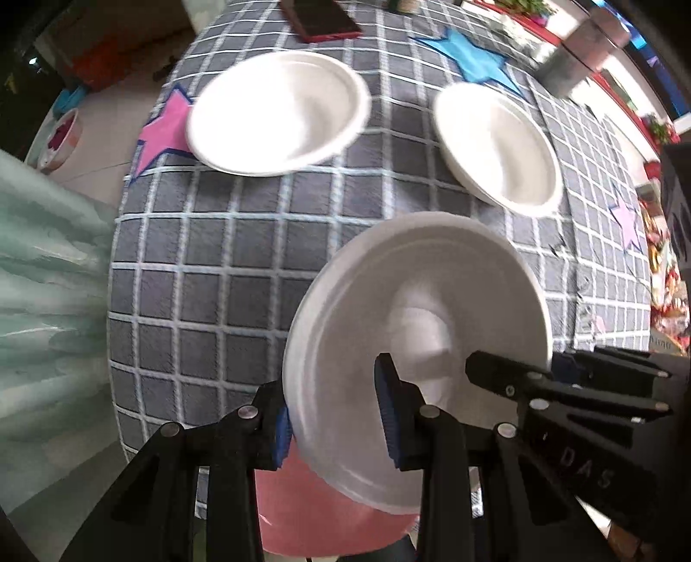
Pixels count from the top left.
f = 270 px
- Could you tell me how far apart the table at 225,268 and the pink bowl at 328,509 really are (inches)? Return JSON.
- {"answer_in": 9.2}
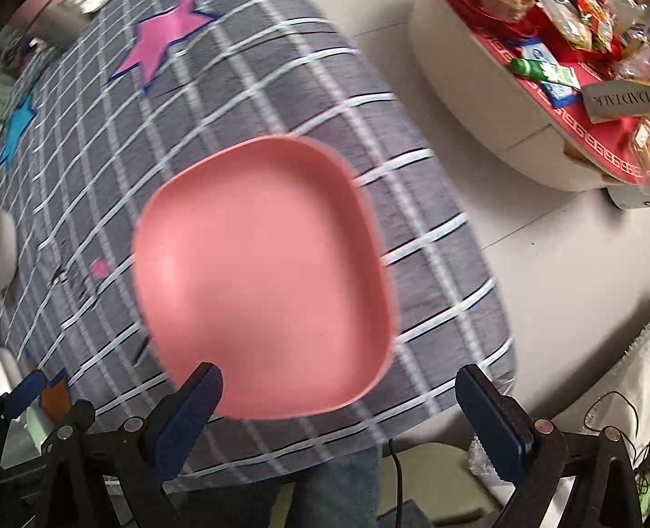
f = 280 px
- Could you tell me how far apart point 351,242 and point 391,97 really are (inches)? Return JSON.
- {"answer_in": 4.4}
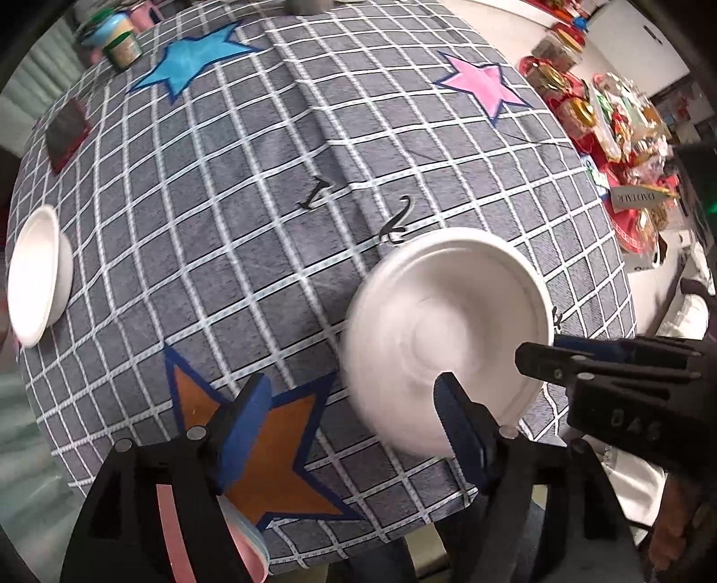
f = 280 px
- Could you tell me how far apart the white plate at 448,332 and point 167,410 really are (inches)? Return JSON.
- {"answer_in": 10.8}
